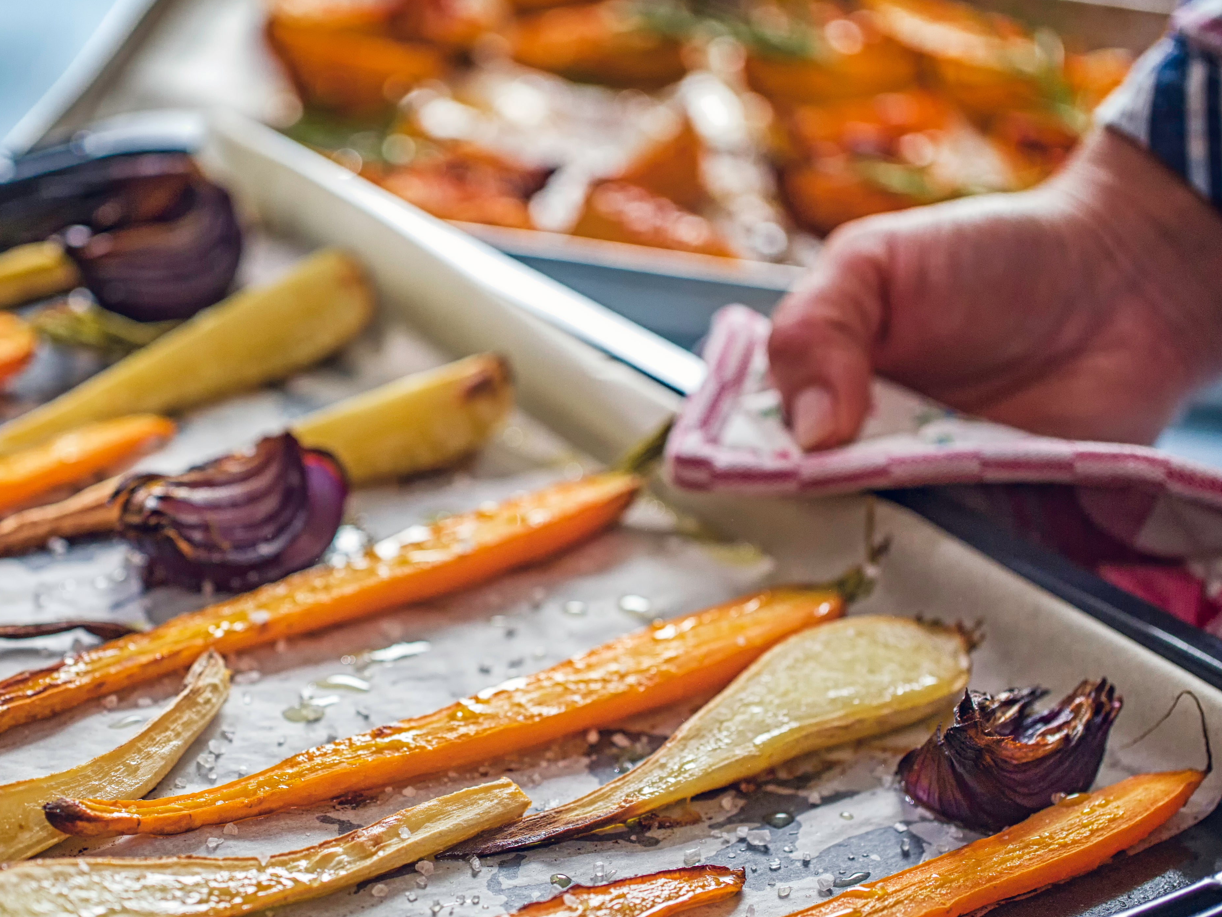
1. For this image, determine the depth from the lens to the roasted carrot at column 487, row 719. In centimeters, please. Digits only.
45.7
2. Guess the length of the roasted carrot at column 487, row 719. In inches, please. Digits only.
6.9
